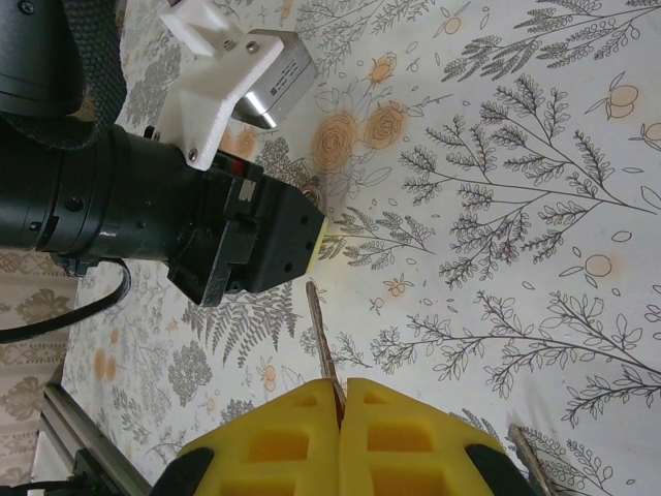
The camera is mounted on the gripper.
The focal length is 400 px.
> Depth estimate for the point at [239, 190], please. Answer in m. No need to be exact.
approx. 0.18 m
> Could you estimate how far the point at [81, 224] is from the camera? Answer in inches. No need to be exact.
approx. 6 in
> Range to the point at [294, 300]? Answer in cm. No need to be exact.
approx. 28 cm
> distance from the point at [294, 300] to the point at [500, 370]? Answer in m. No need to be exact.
approx. 0.14 m
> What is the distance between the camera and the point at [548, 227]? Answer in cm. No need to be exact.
approx. 17 cm
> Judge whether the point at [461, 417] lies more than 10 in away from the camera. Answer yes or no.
no
